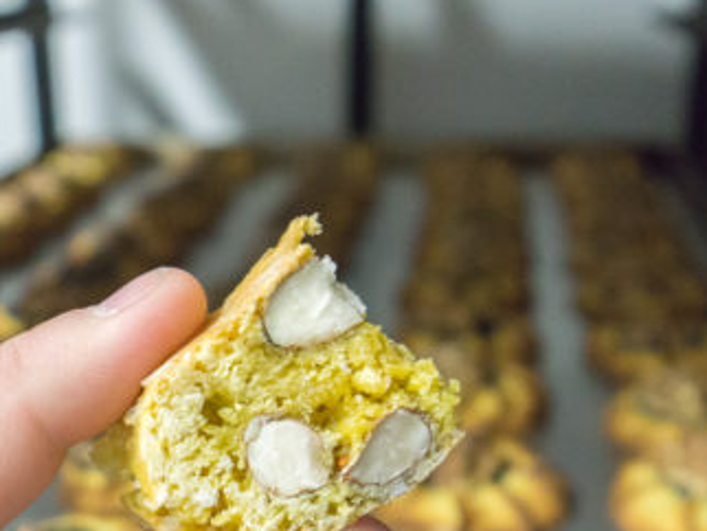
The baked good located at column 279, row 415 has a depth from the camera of 26 cm.
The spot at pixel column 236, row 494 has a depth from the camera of 26 cm.
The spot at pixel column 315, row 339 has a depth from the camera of 26 cm.
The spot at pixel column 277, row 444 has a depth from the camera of 26 cm.
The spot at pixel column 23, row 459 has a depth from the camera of 24 cm.
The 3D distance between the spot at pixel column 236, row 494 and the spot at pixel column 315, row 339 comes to 3 cm.
